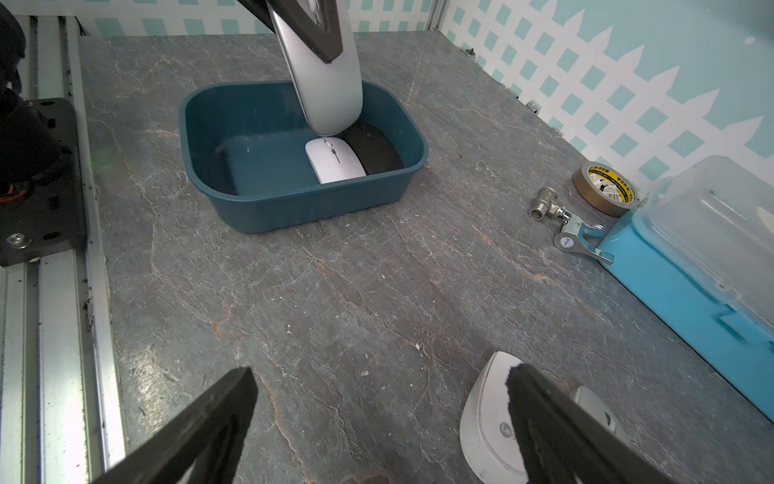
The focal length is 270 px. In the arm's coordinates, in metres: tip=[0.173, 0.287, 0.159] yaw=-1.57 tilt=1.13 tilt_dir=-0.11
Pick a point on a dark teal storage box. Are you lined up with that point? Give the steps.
Dark teal storage box: pixel (246, 133)
Spot straight below the gripper: (341, 426)
Offset right in the image ≈ -0.151 m
Offset up in the image ≈ 0.285 m
Image right, in the arm's axes = (cos(yaw), sin(yaw)) = (cos(-1.57), sin(-1.57)) = (0.001, -1.000)
Image up, in the arm's axes = (-sin(yaw), cos(yaw)) = (1.000, 0.001)
Move = offset right × image right + offset up × image up = -0.151 × (0.001, -1.000) + 0.285 × (1.000, 0.001) = (0.285, 0.151) m
Goal = tip + move = (0.173, 0.287) + (0.285, 0.151) = (0.458, 0.438) m
Distance to move = √(0.285² + 0.151²) = 0.323 m
Lined up (within 0.02 m)? 0.323 ≥ 0.02, so no
